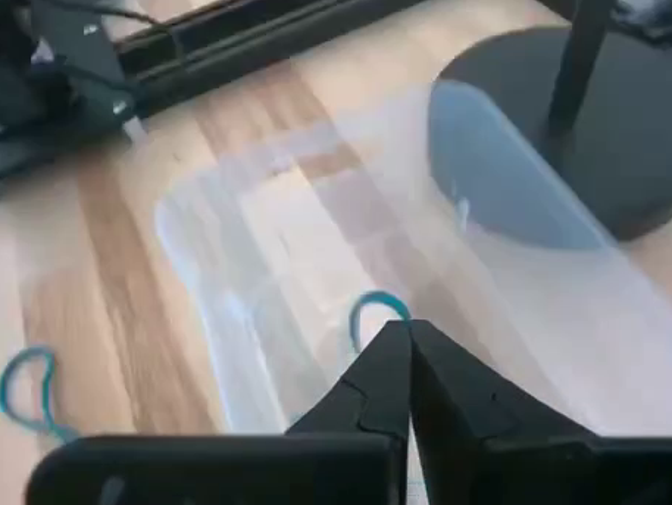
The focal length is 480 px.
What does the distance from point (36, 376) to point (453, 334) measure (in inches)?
8.22

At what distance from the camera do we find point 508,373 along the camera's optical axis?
209 mm

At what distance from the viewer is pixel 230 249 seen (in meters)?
0.271

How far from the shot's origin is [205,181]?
302 mm

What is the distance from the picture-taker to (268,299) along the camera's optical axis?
0.249 meters

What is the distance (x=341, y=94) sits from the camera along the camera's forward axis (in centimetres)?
32.7

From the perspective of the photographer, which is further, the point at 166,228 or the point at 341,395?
the point at 166,228

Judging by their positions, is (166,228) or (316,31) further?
(316,31)

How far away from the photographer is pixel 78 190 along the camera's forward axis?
315 millimetres

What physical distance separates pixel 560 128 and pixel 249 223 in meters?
0.178

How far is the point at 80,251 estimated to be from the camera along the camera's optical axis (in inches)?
11.31

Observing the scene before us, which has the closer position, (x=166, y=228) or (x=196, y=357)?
(x=196, y=357)

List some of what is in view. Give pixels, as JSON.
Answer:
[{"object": "clear bin", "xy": [375, 268]}, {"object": "blue-grey rubber band", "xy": [380, 312]}]

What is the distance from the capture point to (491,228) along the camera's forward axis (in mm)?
249

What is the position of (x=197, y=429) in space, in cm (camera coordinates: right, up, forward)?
(-6.2, -8.0, 21.9)

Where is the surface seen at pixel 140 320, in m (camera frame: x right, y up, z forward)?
(-0.102, -0.035, 0.255)

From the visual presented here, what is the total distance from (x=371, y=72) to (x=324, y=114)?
0.164 feet

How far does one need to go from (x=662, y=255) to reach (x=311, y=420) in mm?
234
